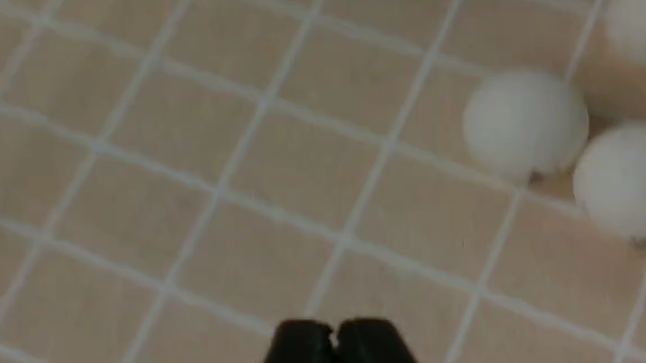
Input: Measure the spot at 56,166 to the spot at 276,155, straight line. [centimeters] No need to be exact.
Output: 8cm
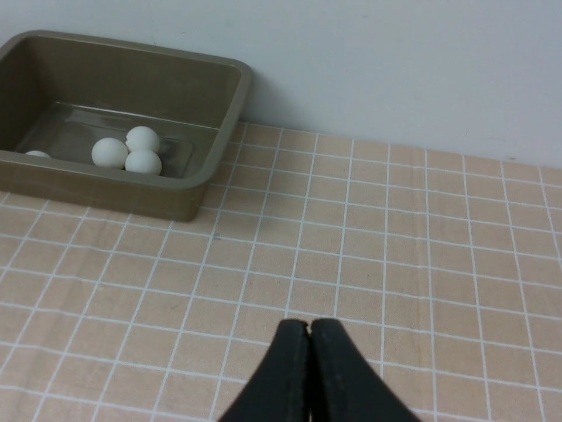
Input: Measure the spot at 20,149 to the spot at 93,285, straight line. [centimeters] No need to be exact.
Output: 24cm
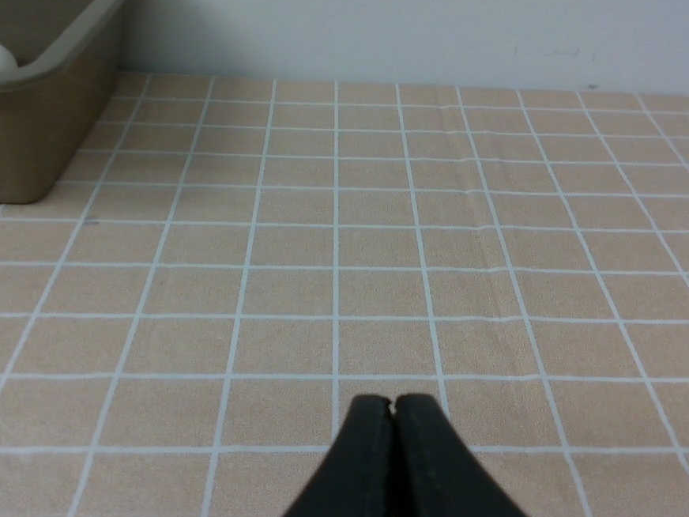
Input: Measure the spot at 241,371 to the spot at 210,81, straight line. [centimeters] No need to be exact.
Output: 31cm
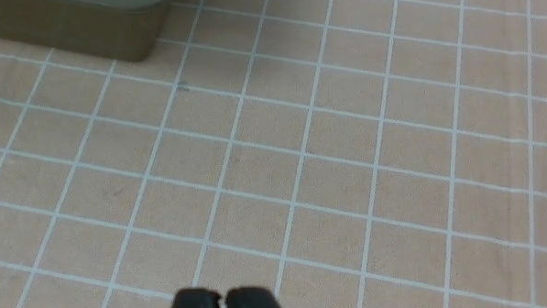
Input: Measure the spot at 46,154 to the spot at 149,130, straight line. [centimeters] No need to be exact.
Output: 7cm
